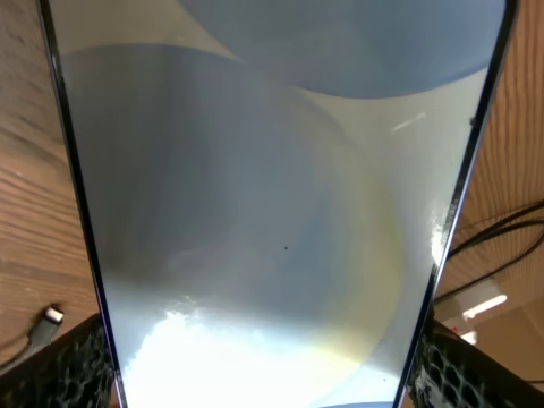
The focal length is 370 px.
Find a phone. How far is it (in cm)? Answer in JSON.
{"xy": [269, 193], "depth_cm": 7.3}
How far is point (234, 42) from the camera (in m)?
0.062
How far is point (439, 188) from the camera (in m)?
0.072
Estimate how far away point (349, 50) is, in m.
0.062
